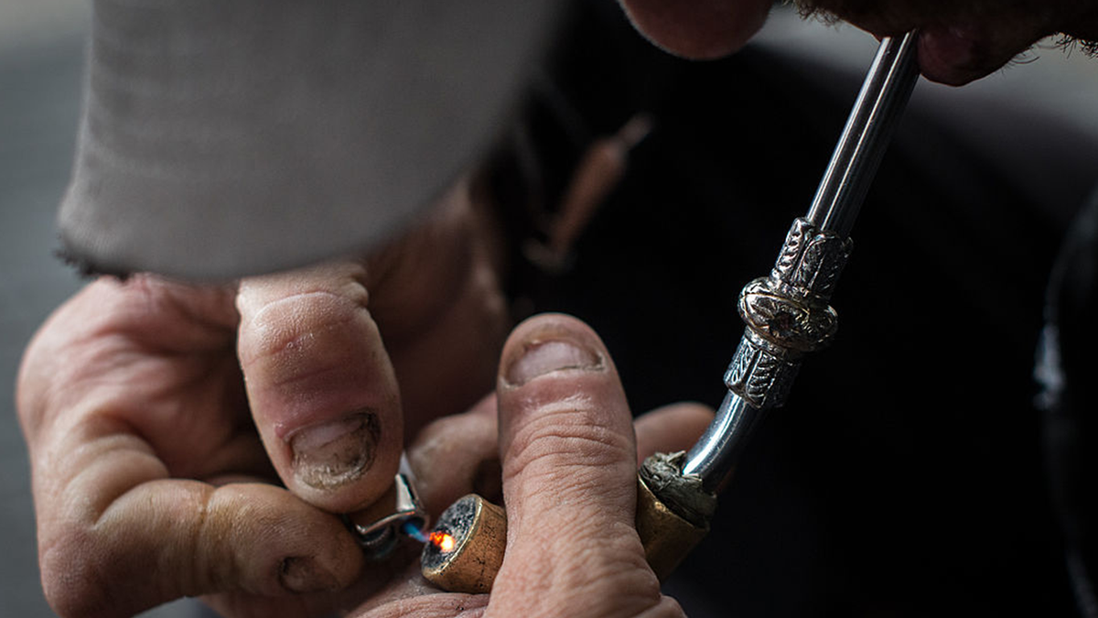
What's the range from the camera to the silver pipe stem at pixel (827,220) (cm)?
24
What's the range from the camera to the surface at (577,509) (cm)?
25
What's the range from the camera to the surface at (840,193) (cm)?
24
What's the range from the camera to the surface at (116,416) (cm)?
30
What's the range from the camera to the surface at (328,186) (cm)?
19
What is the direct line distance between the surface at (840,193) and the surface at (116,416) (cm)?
17
